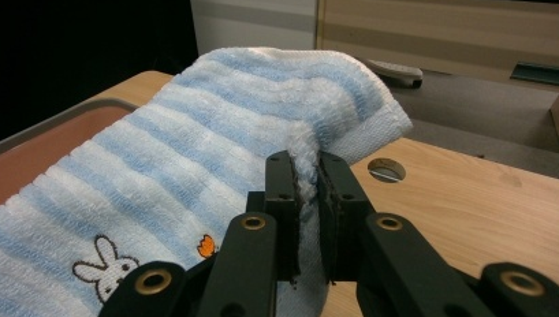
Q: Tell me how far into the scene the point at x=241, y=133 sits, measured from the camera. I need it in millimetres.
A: The depth is 145 millimetres.
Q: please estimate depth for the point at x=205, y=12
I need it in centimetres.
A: 149.7 centimetres or so.
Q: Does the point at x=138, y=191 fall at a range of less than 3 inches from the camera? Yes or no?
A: No
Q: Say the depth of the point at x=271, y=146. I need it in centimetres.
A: Approximately 12.9 centimetres.
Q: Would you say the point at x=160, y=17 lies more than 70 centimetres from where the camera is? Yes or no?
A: Yes
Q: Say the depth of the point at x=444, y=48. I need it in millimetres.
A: 1182 millimetres from the camera.
